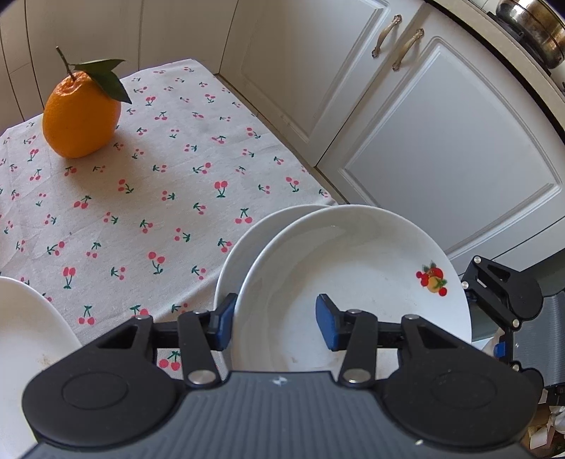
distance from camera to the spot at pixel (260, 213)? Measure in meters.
~0.233 meters
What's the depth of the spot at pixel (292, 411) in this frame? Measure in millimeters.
~48 millimeters
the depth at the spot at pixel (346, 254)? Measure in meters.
~0.179 meters
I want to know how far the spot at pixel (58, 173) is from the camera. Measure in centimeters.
~17.9 centimeters
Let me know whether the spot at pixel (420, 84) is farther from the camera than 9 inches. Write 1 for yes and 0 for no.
1
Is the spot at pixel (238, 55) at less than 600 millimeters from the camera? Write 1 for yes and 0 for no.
0
